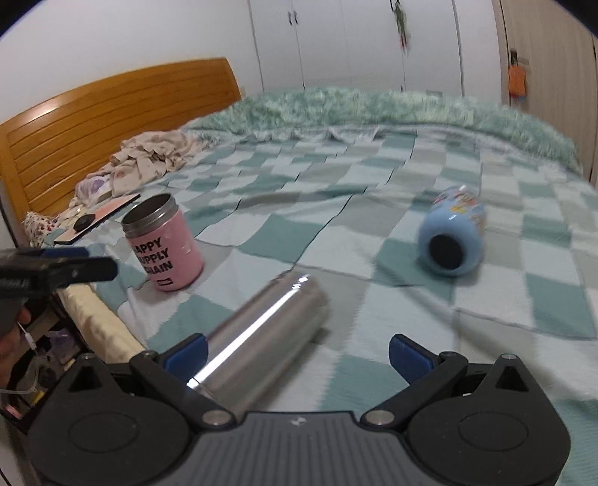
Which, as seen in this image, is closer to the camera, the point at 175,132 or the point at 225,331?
the point at 225,331

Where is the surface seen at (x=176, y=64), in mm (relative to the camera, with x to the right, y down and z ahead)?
(-838, -1384, 1352)

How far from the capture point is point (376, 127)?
0.863 meters

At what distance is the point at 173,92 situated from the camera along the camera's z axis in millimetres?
1406

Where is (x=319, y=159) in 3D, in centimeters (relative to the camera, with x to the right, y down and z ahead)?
(5.0, -30.5, 72.3)

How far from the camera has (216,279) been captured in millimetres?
350

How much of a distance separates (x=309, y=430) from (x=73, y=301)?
511 mm

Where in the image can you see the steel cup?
(261, 336)

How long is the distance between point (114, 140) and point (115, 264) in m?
1.507

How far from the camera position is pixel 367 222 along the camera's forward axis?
16.54 inches

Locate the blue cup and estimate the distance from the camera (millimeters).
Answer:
[452,239], 268 millimeters

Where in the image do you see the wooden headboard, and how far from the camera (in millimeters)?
[93, 123], 1021 millimeters

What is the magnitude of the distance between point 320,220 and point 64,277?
0.367 metres

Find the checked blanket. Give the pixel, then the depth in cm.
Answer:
(336, 242), 38.3 cm

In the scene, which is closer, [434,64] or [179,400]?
[179,400]

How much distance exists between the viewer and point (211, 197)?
601mm

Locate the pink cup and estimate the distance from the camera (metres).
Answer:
(164,242), 0.304 metres

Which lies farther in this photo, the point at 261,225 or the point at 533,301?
the point at 261,225

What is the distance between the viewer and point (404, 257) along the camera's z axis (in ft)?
1.098

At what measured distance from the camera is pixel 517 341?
19.5cm

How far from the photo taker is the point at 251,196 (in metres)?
0.528

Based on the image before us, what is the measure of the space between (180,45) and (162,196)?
1966 mm
